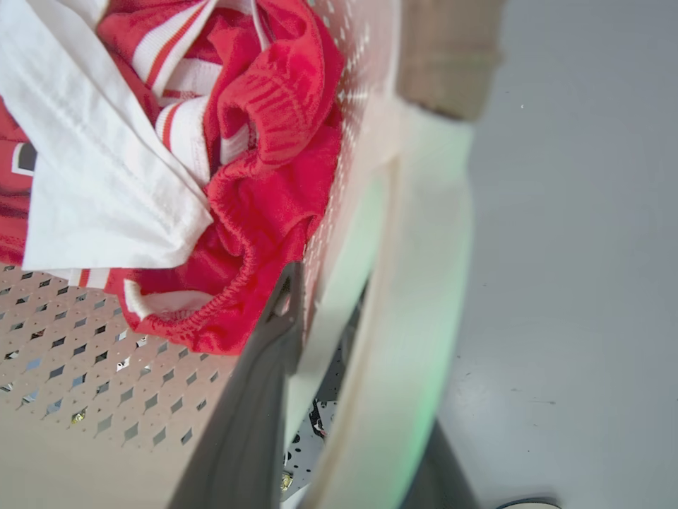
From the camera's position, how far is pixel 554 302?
0.919 feet

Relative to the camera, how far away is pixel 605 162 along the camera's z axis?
263 mm

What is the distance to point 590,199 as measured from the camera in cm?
26.6

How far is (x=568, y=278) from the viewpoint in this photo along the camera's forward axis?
274 millimetres

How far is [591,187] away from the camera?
0.869 feet

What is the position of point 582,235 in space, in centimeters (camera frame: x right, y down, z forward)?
(18.0, -1.4, 26.8)

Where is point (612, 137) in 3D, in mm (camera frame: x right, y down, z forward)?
(199, -86, 261)

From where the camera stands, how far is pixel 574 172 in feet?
0.862

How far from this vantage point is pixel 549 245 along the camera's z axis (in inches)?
10.52

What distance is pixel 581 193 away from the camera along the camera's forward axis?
0.264 metres

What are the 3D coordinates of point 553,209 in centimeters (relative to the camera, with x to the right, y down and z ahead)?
(15.7, -3.3, 26.4)

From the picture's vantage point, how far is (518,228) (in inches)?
10.52
